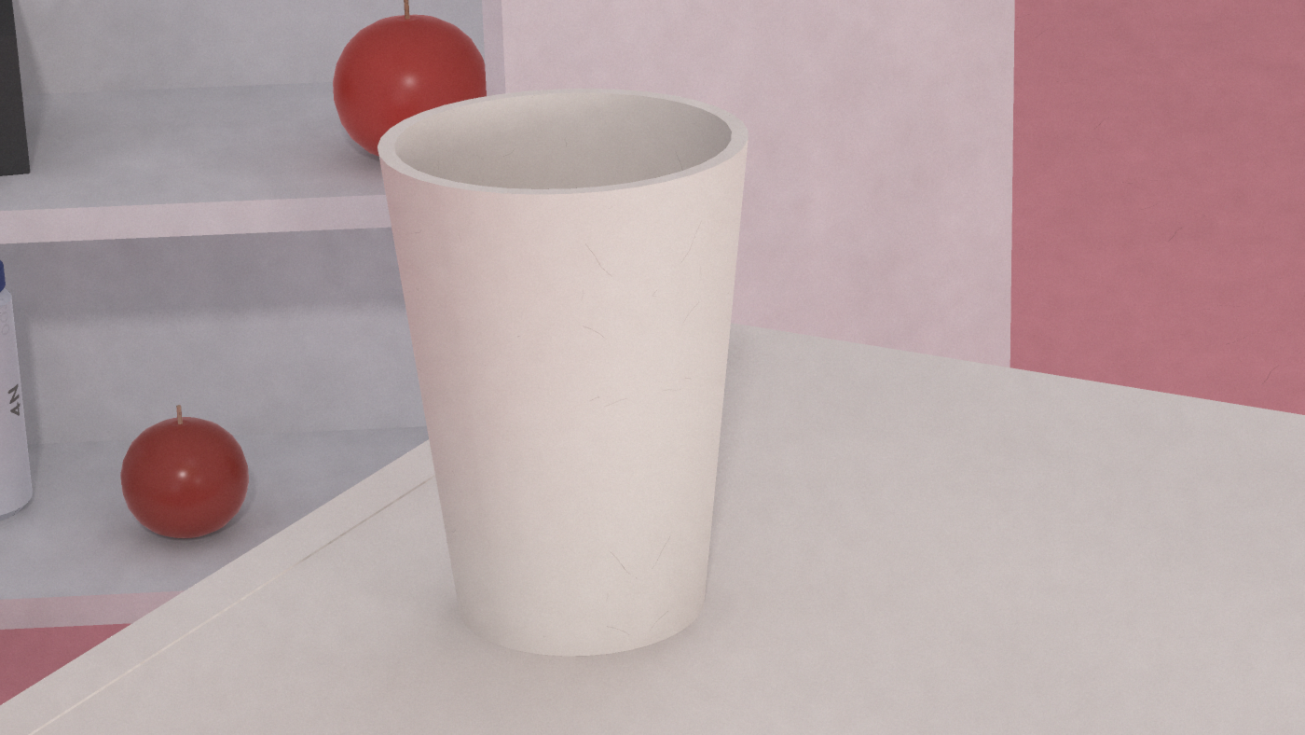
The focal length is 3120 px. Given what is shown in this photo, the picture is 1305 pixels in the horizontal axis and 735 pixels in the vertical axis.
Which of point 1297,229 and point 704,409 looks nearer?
point 704,409

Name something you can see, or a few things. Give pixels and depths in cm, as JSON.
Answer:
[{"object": "cup", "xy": [571, 351], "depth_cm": 54.4}]

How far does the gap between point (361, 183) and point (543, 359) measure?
1.04 meters

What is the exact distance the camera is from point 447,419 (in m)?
0.56

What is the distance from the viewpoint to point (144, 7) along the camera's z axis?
5.705ft

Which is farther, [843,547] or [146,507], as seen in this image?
[146,507]

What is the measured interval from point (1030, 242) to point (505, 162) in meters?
1.61

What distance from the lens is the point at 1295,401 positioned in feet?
6.17

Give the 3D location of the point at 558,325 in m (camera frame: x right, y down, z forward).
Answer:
(-0.016, -0.007, 0.542)

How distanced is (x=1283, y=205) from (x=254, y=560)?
1.71 meters

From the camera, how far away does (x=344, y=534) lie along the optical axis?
628mm

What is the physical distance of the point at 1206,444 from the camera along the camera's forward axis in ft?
2.16

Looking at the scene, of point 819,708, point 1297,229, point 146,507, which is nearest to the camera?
point 819,708

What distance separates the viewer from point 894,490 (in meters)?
0.64

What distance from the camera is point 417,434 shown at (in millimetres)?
1824

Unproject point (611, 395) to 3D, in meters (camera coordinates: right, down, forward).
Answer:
(-0.007, 0.005, 0.550)

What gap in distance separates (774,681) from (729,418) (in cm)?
12.9

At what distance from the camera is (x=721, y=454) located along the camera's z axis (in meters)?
0.66
